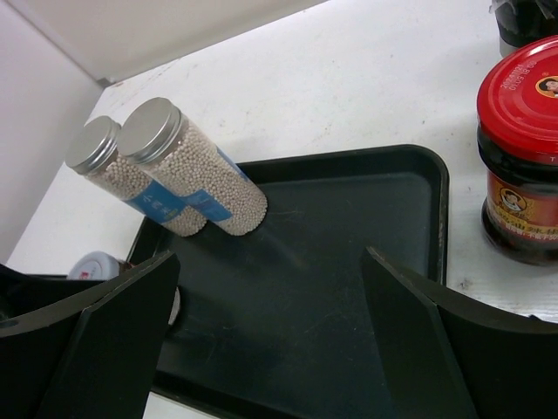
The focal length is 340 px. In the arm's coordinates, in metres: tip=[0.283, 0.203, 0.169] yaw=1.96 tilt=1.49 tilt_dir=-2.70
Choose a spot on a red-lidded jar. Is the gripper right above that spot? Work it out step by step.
Red-lidded jar: pixel (518, 93)
Going straight down, the gripper lands at: (370, 337)
Error right in the picture ≈ 0.115 m
Error up in the picture ≈ 0.057 m
Picture right, in the arm's axes = (cos(yaw), sin(yaw)) = (cos(1.96), sin(1.96)) = (-0.379, 0.925)
Picture up, in the arm's axes = (-sin(yaw), cos(yaw)) = (-0.925, -0.379)
Move = error right × picture right + error up × picture up = 0.115 × (-0.379, 0.925) + 0.057 × (-0.925, -0.379) = (-0.096, 0.085) m
New position = tip + move = (0.283, 0.203) + (-0.096, 0.085) = (0.187, 0.288) m
Length of the move = √((-0.096)² + 0.085²) = 0.128 m
Lined up (within 0.02 m)? 0.128 ≥ 0.02, so no
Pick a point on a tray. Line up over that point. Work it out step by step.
Tray: pixel (270, 340)
Going straight down, the gripper lands at: (370, 337)
Error right in the picture ≈ -0.086 m
Error up in the picture ≈ 0.008 m
Picture right, in the arm's axes = (cos(yaw), sin(yaw)) = (cos(1.96), sin(1.96)) = (-0.379, 0.925)
Picture up, in the arm's axes = (-sin(yaw), cos(yaw)) = (-0.925, -0.379)
Move = error right × picture right + error up × picture up = -0.086 × (-0.379, 0.925) + 0.008 × (-0.925, -0.379) = (0.025, -0.083) m
New position = tip + move = (0.283, 0.203) + (0.025, -0.083) = (0.308, 0.120) m
Length of the move = √(0.025² + (-0.083)²) = 0.087 m
Lined up before the move (within 0.02 m)? 0.087 ≥ 0.02, so no
